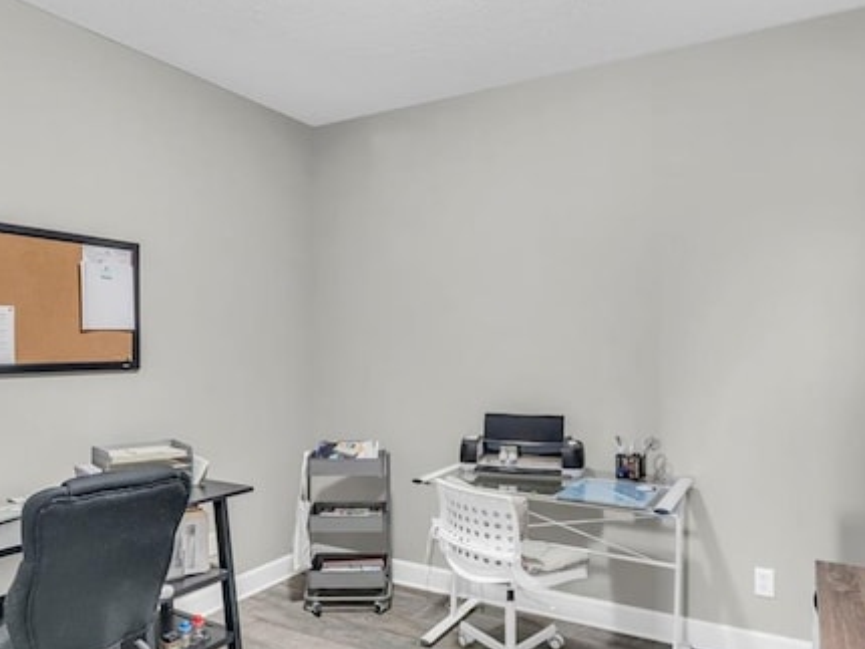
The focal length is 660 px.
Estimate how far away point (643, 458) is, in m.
2.950
